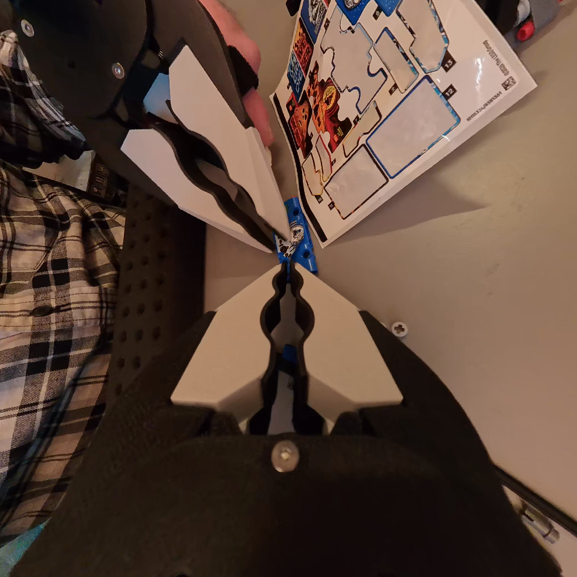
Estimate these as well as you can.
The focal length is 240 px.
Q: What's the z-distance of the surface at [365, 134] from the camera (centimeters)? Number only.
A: 12.2
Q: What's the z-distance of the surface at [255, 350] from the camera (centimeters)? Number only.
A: 7.8
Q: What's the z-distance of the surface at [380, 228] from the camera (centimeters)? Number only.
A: 14.1
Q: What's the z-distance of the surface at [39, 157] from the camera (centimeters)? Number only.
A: 30.7
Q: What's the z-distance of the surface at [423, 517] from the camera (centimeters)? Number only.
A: 4.2
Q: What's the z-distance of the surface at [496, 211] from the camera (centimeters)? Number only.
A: 11.6
